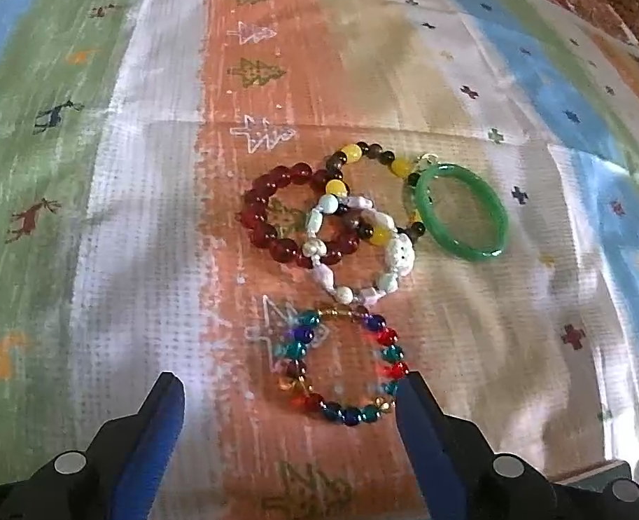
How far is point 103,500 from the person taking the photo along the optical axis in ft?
0.209

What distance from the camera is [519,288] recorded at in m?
0.261

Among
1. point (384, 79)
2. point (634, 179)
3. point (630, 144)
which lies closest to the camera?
point (384, 79)

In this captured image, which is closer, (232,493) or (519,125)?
(232,493)

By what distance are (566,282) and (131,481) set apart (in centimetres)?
29.6

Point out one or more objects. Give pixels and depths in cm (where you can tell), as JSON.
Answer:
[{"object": "green bangle", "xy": [464, 213]}, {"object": "striped cloth", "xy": [2, 164], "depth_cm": 21.3}, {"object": "dark red bead bracelet", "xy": [260, 223]}, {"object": "yellow-and-brown bead bracelet", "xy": [352, 157]}, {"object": "white stone bracelet", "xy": [387, 269]}, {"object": "multicoloured bead bracelet", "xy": [338, 367]}]

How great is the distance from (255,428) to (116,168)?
168mm

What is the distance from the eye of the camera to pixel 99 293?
191mm

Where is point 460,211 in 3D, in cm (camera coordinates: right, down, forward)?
(9.6, -3.3, 28.1)

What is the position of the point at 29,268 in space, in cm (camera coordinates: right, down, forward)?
(-15.0, 0.3, 18.7)

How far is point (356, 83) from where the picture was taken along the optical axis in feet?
1.065

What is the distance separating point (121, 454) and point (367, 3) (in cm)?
47.1

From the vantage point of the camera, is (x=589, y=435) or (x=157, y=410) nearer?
(x=157, y=410)

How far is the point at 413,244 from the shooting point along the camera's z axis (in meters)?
0.258

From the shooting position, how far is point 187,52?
30.4 centimetres

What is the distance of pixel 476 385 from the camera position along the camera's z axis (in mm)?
219

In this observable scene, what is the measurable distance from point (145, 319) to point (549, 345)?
237mm

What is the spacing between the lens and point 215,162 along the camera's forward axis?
9.99 inches
